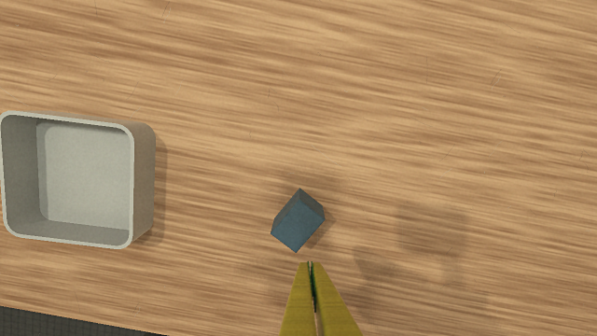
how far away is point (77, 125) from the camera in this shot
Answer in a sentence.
The camera sees point (77, 125) at a depth of 0.244m.
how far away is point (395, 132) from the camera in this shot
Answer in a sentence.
The camera sees point (395, 132) at a depth of 0.244m.
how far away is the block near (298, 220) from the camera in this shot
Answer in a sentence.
The camera sees the block near (298, 220) at a depth of 0.223m.
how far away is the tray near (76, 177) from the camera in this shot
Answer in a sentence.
The camera sees the tray near (76, 177) at a depth of 0.252m.
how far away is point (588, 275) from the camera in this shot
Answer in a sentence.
The camera sees point (588, 275) at a depth of 0.267m.
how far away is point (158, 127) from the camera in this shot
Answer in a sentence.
The camera sees point (158, 127) at a depth of 0.246m.
